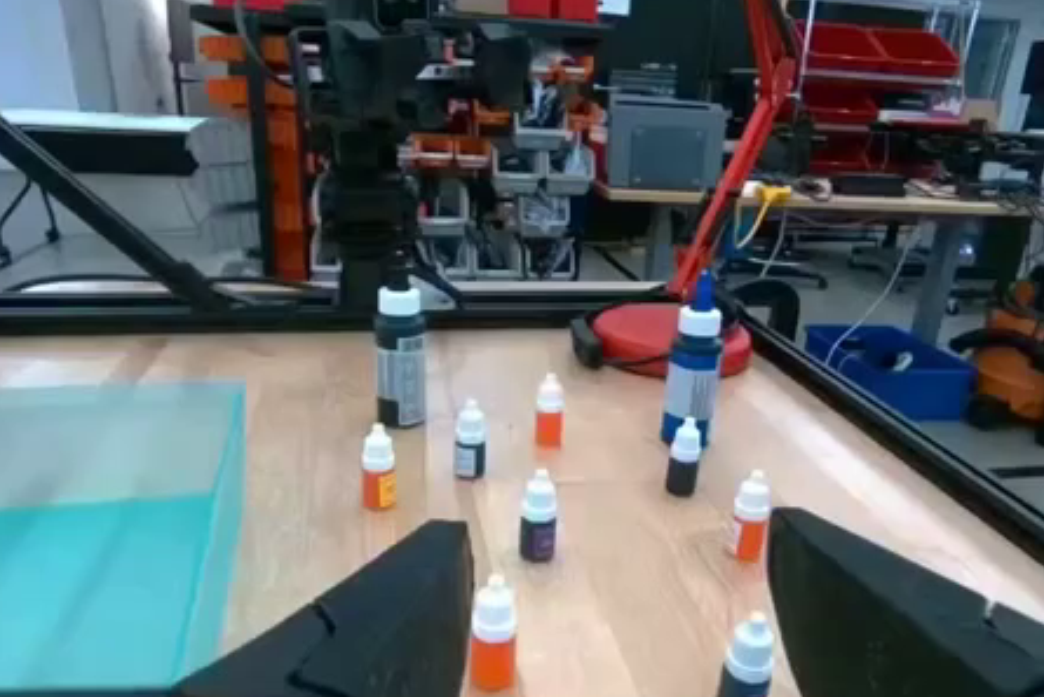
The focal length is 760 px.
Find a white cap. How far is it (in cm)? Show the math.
Position in the image: (491, 599)
Opposite edges: (495, 573), (495, 641)
Size in the image = 641 - 573 = 68 px
Actual size ~ 2.7 cm
Distance from the camera = focal length * actual size / size in the image = 760 * 2.7 / 68 = 30.2 cm
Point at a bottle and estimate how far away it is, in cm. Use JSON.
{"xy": [751, 646], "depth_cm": 28.9}
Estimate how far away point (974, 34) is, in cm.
432.8
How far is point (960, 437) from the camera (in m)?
2.736
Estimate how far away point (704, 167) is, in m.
2.360
